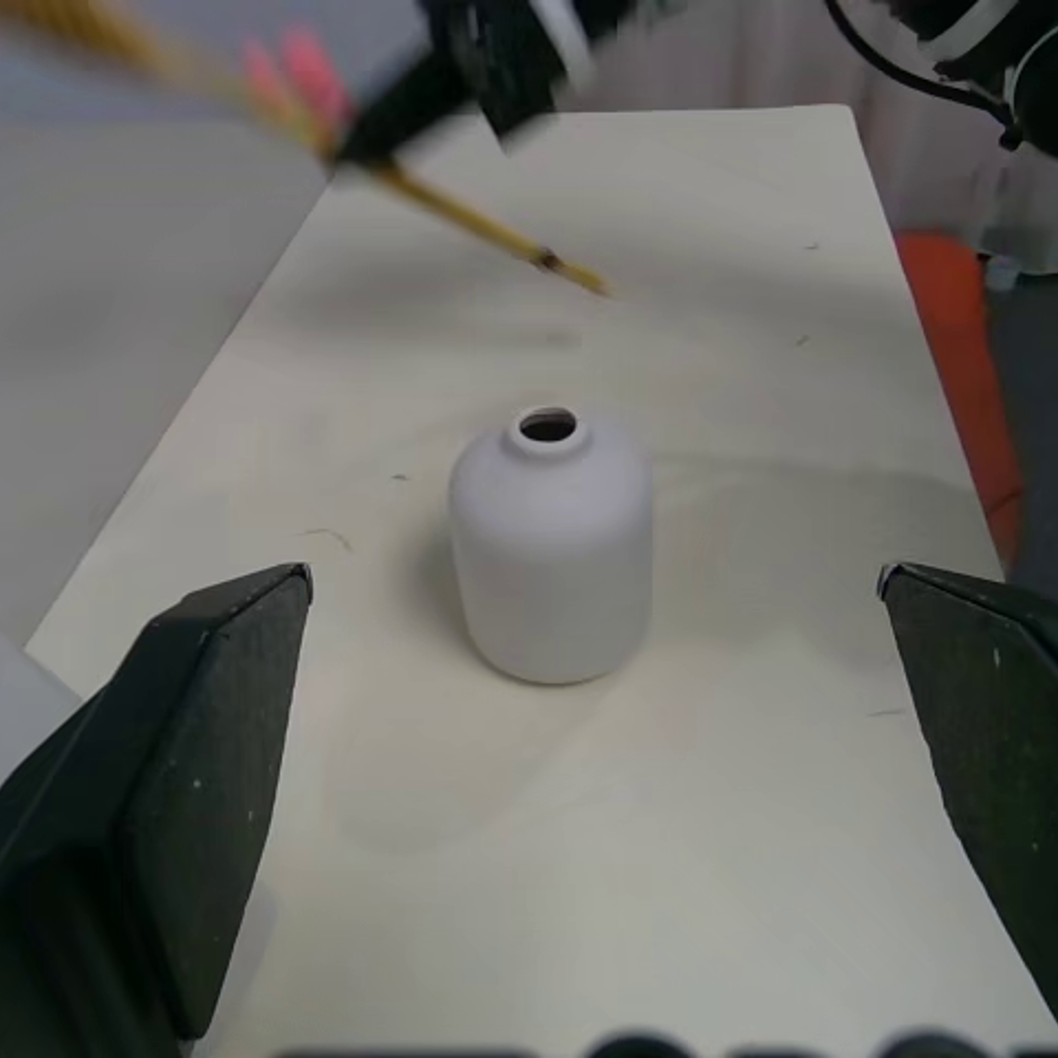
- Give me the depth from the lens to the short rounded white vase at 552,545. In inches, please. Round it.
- Approximately 10 inches.
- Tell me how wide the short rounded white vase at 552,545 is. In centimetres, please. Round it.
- Approximately 6 centimetres.
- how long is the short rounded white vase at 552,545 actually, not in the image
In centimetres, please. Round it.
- Approximately 9 centimetres.
